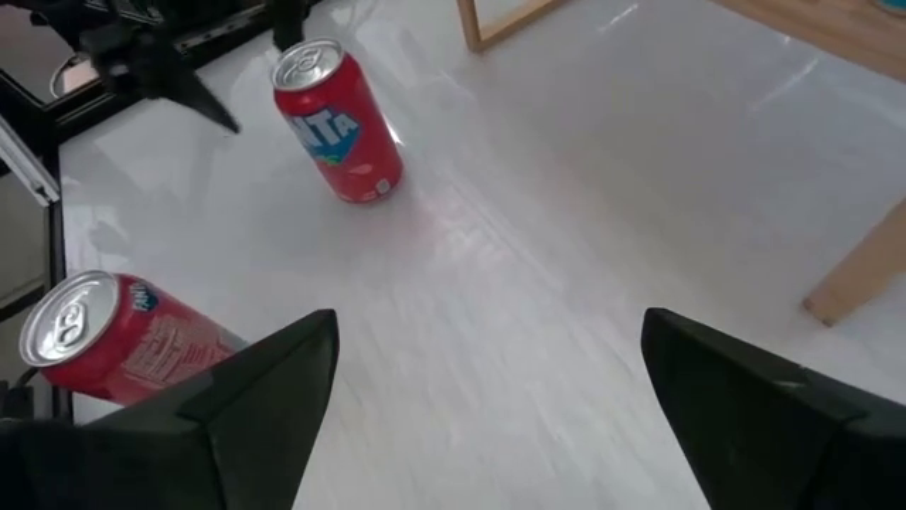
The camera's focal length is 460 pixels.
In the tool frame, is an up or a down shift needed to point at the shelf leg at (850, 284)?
Go down.
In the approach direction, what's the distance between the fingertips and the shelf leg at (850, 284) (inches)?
About 5.1in, forward only.
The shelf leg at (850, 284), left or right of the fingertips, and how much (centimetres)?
My estimate is 20.4cm right.
